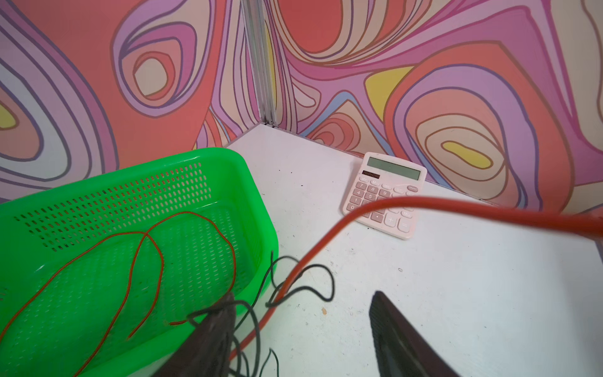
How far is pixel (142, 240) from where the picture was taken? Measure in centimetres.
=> 32.9 centimetres
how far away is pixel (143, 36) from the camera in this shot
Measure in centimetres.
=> 36.1 centimetres
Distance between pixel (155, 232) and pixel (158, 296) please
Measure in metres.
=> 0.110 metres
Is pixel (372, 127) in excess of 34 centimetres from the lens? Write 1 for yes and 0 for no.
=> 1
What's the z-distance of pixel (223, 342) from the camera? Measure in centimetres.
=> 8.4 centimetres
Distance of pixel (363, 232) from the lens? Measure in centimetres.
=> 35.5 centimetres
